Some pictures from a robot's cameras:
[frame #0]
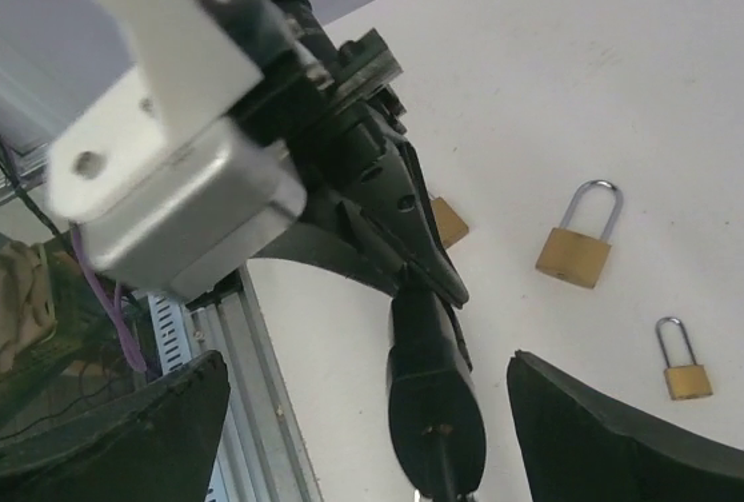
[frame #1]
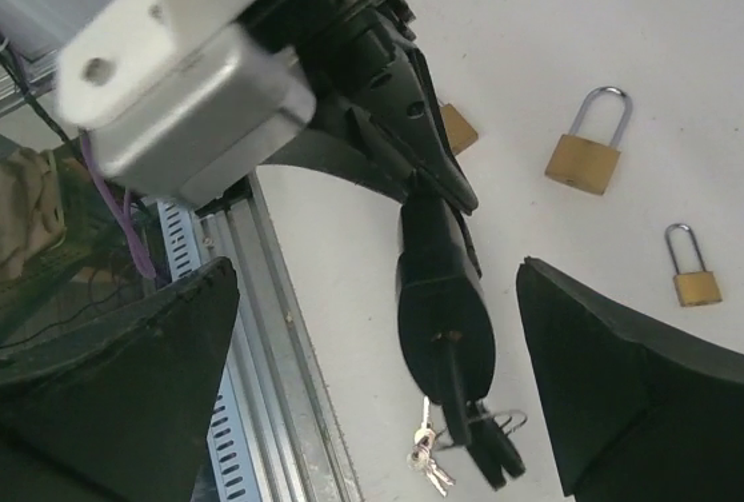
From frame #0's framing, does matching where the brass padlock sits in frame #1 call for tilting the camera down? yes
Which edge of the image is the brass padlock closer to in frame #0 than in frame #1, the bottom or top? bottom
